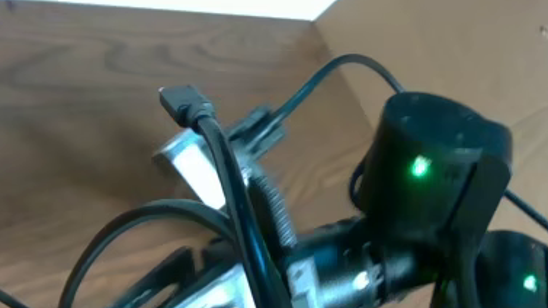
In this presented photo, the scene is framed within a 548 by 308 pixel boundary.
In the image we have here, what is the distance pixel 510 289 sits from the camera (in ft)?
0.763

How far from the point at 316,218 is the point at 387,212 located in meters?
0.511

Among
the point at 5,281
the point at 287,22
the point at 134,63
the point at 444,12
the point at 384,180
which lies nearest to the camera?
the point at 384,180

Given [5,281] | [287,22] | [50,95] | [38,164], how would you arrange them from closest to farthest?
[5,281], [38,164], [50,95], [287,22]

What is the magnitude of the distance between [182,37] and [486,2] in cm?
53.8

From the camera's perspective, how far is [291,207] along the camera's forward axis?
716mm

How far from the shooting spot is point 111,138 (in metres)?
0.561

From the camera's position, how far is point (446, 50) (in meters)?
0.905

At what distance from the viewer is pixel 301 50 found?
974 millimetres

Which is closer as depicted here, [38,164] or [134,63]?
[38,164]

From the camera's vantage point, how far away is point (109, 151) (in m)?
0.550

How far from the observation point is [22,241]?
43.8 centimetres

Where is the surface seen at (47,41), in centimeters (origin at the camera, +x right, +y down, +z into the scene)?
(-26.2, -12.9, 56.9)

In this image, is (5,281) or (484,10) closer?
(5,281)

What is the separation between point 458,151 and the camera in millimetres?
214

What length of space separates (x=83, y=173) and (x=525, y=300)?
44.1cm

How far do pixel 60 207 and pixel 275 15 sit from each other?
0.610 m

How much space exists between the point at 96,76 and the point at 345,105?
0.537 meters

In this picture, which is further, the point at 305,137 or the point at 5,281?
the point at 305,137

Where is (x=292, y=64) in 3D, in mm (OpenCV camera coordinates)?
(37, -169, 923)

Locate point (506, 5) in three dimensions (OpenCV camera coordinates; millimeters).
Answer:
(409, -261, 831)

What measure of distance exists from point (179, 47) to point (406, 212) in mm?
566

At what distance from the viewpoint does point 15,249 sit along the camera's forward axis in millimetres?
431
